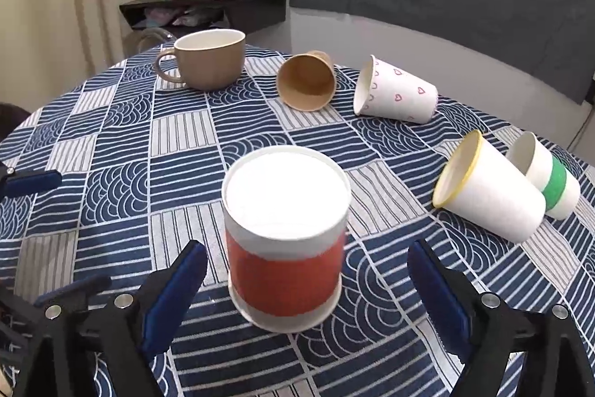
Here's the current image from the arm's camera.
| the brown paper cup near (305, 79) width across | 7.0 cm. |
